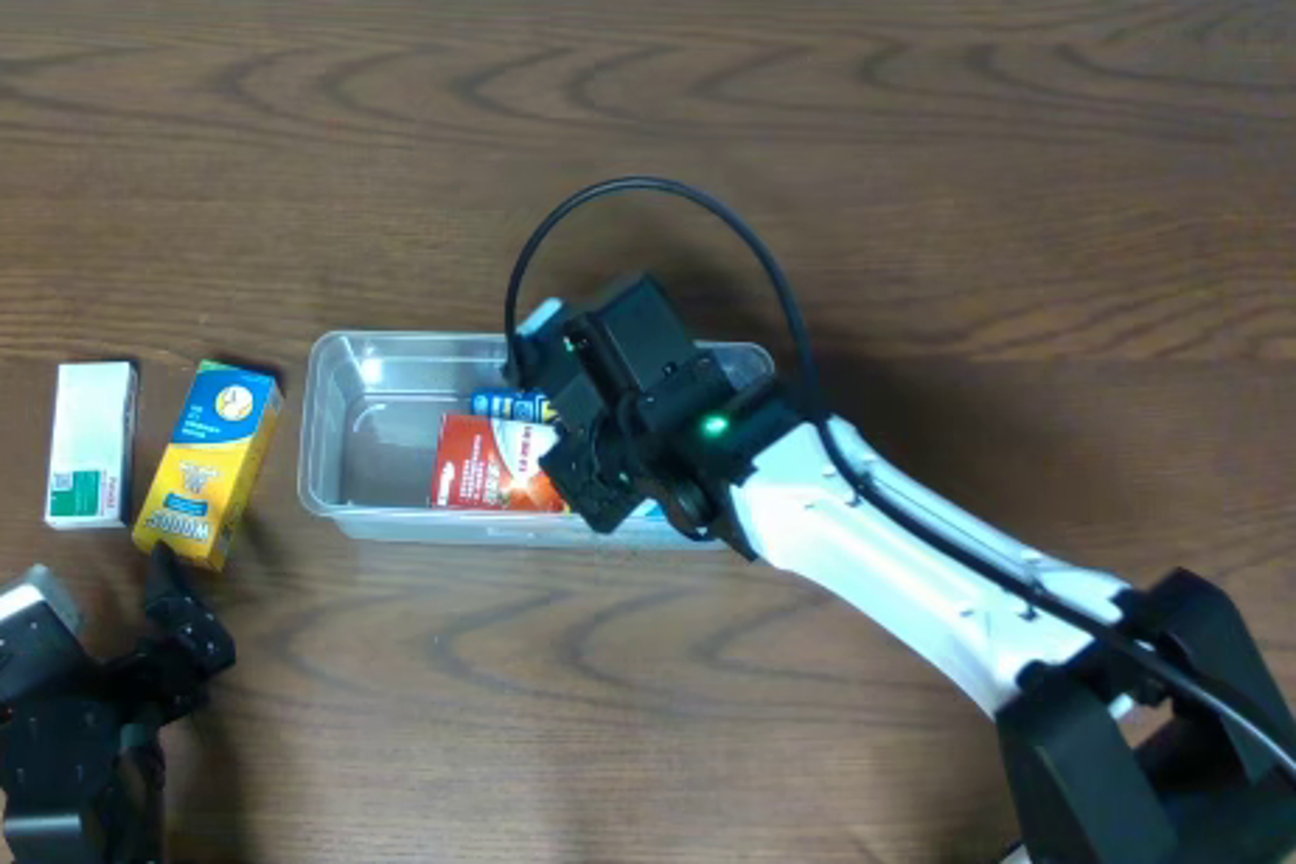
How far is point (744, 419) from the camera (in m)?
0.62
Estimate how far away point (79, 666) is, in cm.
70.8
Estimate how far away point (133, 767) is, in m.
0.62
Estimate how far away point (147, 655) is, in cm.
69.5
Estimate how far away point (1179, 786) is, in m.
0.47
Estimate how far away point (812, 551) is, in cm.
57.3
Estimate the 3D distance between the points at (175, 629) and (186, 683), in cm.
3.1
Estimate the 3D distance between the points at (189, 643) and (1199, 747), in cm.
50.5
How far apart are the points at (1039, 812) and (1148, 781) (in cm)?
4.1
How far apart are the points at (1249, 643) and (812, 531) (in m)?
0.17
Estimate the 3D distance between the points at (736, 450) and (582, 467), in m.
0.19
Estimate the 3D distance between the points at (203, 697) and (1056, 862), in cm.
45.6
